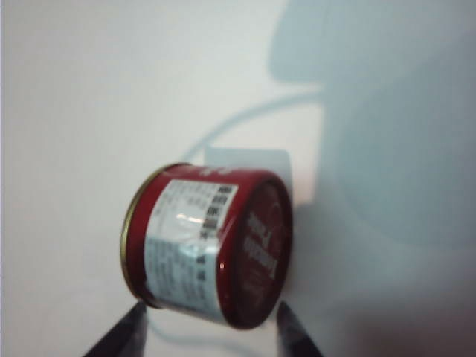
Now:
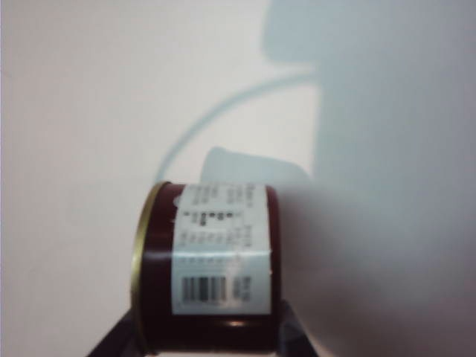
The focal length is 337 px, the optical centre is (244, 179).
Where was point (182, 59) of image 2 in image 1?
[70, 62]
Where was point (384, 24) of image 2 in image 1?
[181, 11]
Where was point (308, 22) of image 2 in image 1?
[139, 18]
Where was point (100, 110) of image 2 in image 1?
[23, 116]
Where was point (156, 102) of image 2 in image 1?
[58, 99]
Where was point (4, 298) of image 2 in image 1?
out of view
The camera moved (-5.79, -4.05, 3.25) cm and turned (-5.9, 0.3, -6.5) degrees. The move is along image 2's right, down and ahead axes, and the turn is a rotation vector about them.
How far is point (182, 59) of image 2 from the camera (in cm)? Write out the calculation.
Same point in image 1: (70, 62)
Lens distortion: small
With the camera's turn undone = (70, 62) rotated by (5.9, -0.3, 6.5) degrees = (77, 1)
Parallax in x = 77 - 182 = -105 px
Pixels from centre = 77 - 244 = -167 px
Depth = (focal length · move right - pixels from centre · move ahead) / parallax = (337 · (-5.79) - (-167) · 3.25) / (-105) = (-1951.23 - (-542.75)) / (-105) = -1408.48 / (-105) = 13.4 cm
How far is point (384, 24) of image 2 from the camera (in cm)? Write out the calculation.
Same point in image 1: (181, 11)
Lens distortion: small
With the camera's turn undone = (181, 11) rotated by (5.9, -0.3, 6.5) degrees = (198, -42)
Parallax in x = 198 - 384 = -186 px
Pixels from centre = 198 - 244 = -46 px
Depth = (focal length · move right - pixels from centre · move ahead) / parallax = (337 · (-5.79) - (-46) · 3.25) / (-186) = (-1951.23 - (-149.5)) / (-186) = -1801.73 / (-186) = 9.7 cm
